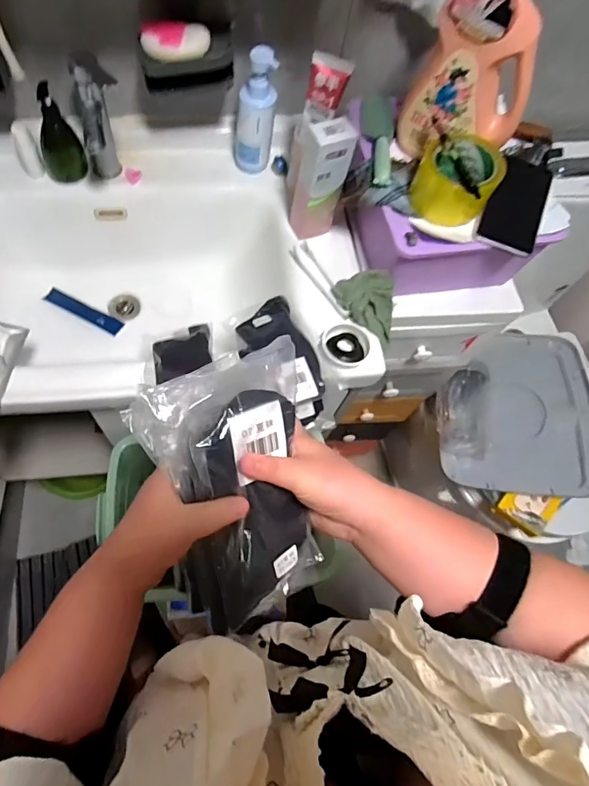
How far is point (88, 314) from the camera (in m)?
0.814
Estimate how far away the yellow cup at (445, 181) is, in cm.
58.9
